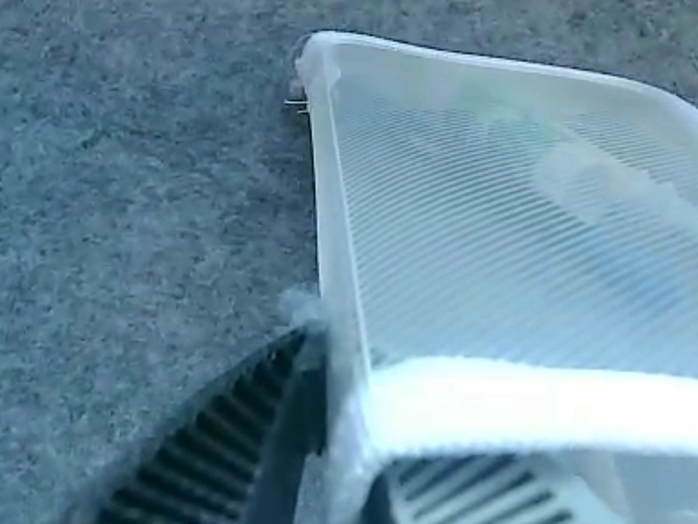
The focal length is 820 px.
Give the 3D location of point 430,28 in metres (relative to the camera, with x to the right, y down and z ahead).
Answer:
(0.030, -0.087, 0.301)

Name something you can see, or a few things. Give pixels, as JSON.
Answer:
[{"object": "translucent ribbed pouch", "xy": [571, 242]}]

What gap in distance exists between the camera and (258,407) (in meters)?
0.111

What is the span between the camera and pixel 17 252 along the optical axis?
28.3 cm

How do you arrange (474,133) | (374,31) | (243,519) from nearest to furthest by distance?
(243,519) → (474,133) → (374,31)

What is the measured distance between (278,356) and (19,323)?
18.2 cm

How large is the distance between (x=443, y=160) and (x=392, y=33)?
7.5cm

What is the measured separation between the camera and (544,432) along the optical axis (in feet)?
0.317

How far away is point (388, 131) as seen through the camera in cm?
25.8

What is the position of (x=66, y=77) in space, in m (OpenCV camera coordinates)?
(-0.102, -0.067, 0.296)

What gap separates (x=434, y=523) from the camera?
8.7 cm

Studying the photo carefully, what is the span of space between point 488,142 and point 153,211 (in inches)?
4.63

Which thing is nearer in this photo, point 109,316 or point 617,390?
point 617,390

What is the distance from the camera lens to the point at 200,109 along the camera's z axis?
0.967 ft

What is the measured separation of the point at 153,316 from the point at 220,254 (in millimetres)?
30

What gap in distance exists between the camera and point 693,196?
25.4 centimetres

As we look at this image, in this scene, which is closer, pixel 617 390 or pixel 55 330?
pixel 617 390

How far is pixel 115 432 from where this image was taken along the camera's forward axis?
0.268 m
